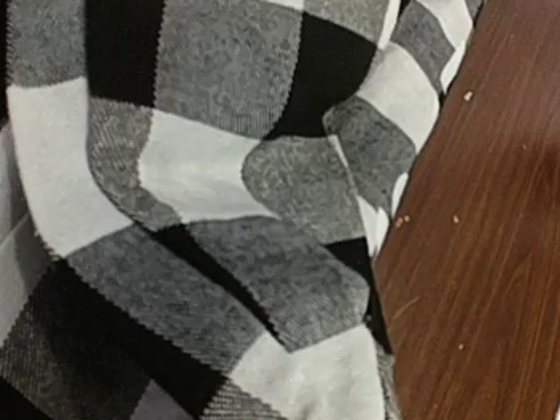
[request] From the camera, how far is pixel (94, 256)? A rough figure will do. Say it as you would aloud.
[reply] four inches
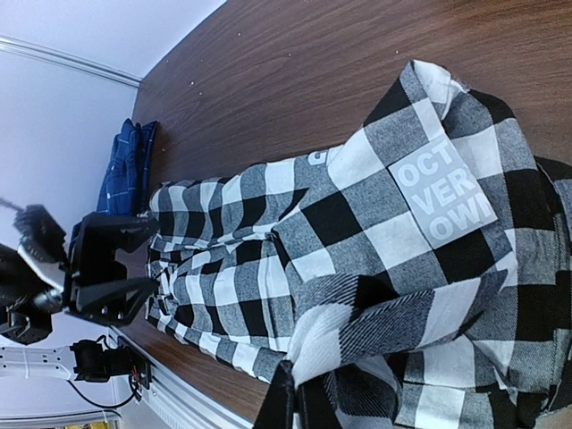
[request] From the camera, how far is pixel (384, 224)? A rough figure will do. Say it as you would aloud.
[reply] eight inches
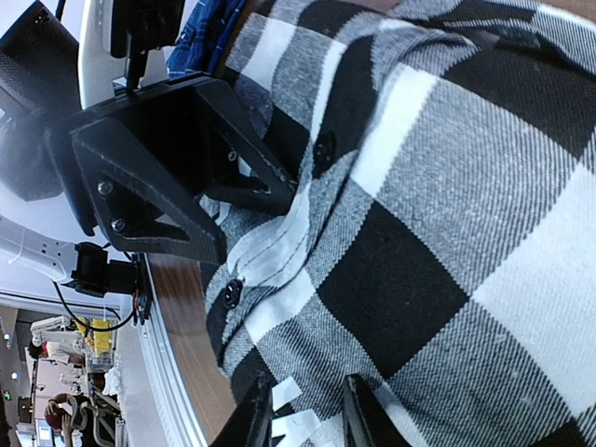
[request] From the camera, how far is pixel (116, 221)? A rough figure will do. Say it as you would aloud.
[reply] five inches
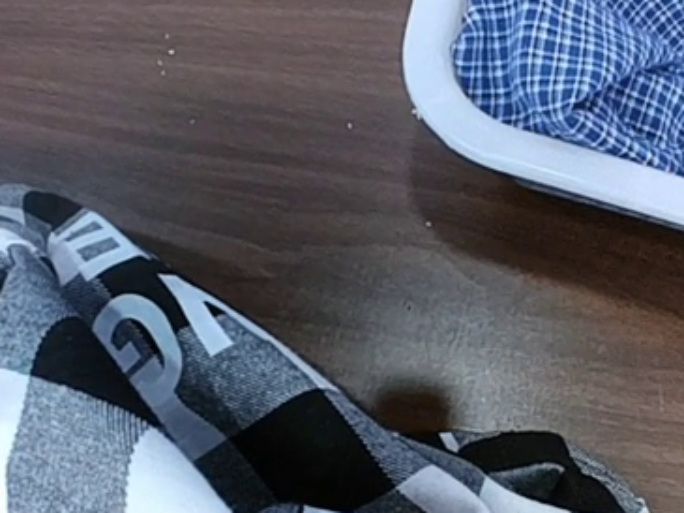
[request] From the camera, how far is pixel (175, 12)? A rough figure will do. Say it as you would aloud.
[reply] thirteen inches
